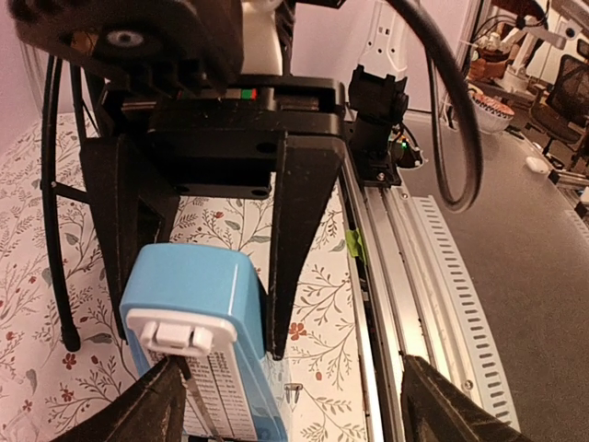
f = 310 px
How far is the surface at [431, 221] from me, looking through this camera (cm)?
40.7
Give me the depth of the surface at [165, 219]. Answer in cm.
14.1
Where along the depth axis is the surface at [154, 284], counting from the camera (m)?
0.084
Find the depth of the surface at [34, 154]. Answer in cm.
47.5
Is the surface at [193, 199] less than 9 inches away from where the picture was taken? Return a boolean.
False
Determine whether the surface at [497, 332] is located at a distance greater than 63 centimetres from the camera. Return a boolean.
False
